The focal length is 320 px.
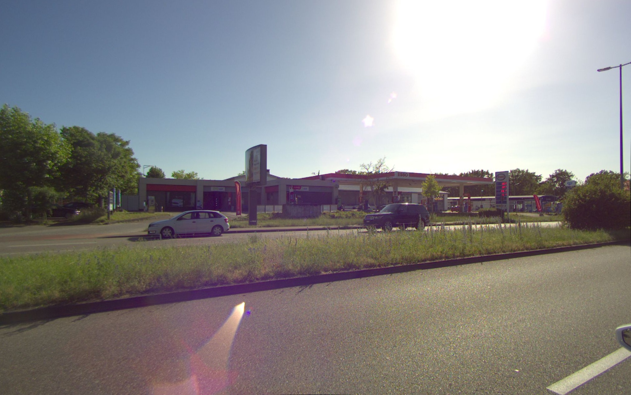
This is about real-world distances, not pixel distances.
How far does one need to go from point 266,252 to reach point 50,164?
26372mm

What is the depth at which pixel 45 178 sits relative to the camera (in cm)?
2658

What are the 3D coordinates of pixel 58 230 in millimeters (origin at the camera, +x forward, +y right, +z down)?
(17930, -14379, 1634)

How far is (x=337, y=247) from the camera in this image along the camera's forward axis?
7484mm

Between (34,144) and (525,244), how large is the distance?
30.5 meters

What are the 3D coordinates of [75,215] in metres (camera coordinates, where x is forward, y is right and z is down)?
(25.84, -19.35, 1.16)

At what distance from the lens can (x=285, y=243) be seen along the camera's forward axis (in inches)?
294

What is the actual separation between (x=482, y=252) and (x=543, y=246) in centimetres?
306

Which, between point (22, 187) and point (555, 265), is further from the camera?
point (22, 187)

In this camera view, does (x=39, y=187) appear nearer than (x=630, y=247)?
No

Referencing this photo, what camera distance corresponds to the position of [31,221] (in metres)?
21.8

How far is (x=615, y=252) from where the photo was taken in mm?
9585

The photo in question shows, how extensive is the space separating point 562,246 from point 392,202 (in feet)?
131

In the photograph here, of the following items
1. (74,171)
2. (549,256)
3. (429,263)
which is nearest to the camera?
(429,263)

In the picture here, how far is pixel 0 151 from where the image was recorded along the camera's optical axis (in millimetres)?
22515

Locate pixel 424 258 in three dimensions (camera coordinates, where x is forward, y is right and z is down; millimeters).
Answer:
(7460, 2456, 1294)

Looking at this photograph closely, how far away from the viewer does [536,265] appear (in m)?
7.43

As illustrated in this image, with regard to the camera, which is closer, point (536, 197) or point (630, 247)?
point (630, 247)

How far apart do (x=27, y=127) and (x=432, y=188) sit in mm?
36497

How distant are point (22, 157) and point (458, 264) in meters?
29.0

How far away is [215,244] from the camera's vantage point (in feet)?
28.0

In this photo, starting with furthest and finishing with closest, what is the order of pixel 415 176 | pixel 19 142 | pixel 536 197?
pixel 536 197 > pixel 415 176 > pixel 19 142

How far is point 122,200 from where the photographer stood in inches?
1635
